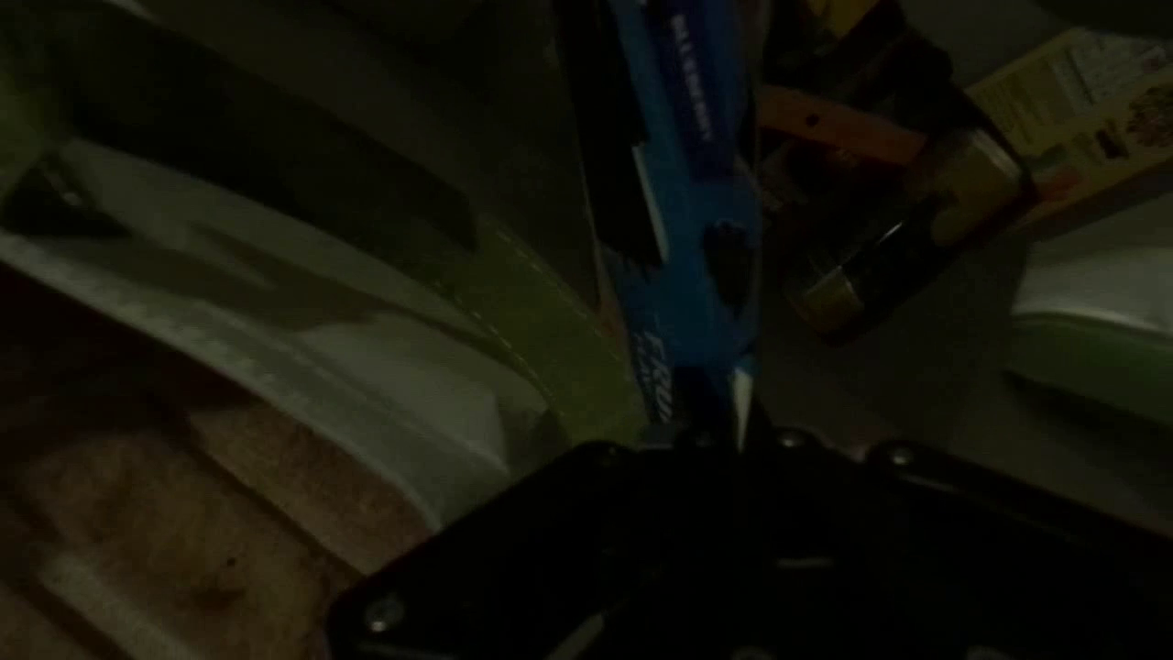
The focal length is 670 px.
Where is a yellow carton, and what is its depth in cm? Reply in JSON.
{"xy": [1080, 110], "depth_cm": 39.2}
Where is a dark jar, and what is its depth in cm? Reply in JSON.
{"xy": [908, 239], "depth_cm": 39.4}
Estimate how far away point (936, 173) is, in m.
0.383
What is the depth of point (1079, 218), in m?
0.409
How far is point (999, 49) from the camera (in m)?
0.396
